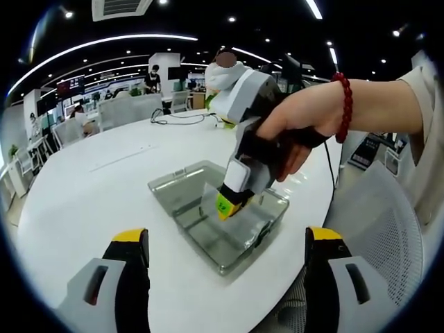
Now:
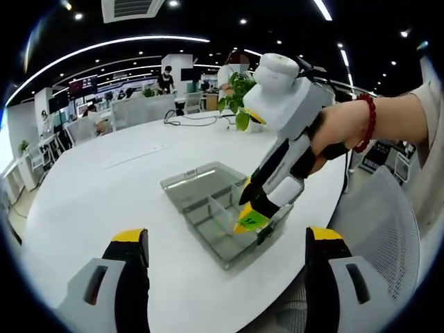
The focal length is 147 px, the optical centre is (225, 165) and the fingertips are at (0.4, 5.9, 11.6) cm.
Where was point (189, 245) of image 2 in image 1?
[181, 250]
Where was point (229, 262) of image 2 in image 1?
[224, 267]
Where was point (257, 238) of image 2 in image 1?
[254, 241]
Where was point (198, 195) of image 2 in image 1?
[188, 196]
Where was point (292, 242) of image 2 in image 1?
[289, 243]
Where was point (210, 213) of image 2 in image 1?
[201, 215]
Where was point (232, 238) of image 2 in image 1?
[226, 241]
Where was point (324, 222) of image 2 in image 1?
[319, 221]
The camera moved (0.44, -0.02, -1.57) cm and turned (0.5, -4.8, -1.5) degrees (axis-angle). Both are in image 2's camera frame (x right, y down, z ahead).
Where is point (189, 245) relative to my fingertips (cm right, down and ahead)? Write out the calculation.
Same point in image 1: (181, 250)
Lens distortion: too large to triangulate
Estimated depth ≈ 21.1 cm
Right of the camera ≈ -6.1 cm
Down from the camera ≈ 13.1 cm
Offset = (right, down, depth) - fingertips = (-6.1, 13.1, 21.1) - (0.4, 5.9, 11.6) = (-6.5, 7.2, 9.5) cm
If I closed now, would that point be between the fingertips? no
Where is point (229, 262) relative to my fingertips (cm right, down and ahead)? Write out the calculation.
Same point in image 1: (224, 267)
Lens distortion: too large to triangulate
Estimated depth ≈ 15.5 cm
Right of the camera ≈ 0.4 cm
Down from the camera ≈ 12.1 cm
Offset = (right, down, depth) - fingertips = (0.4, 12.1, 15.5) - (0.4, 5.9, 11.6) = (0.0, 6.2, 3.9) cm
If I closed now, would that point be between the fingertips? no
